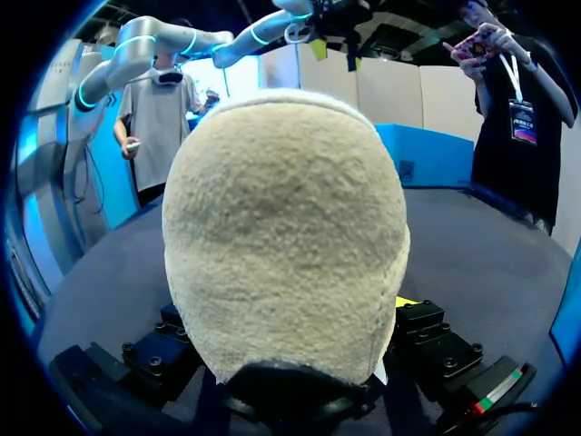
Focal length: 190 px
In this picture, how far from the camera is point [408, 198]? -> Roughly 0.324 meters
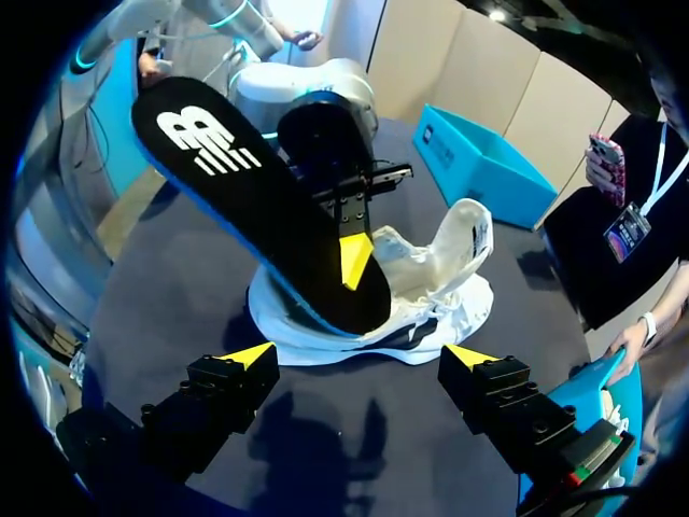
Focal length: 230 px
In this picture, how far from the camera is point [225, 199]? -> Roughly 0.077 meters
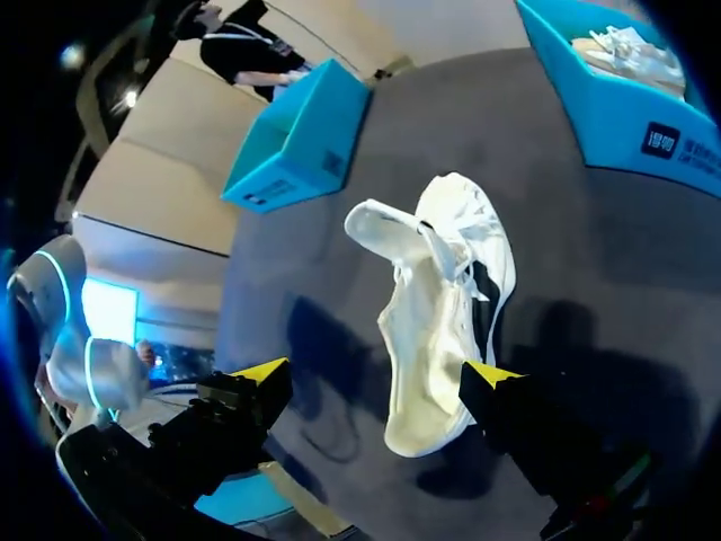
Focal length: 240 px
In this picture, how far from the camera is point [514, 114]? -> Roughly 0.247 meters
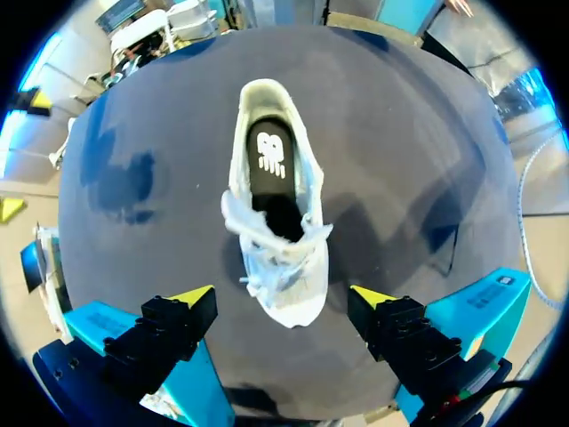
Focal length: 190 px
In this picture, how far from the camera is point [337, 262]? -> Roughly 0.256 meters
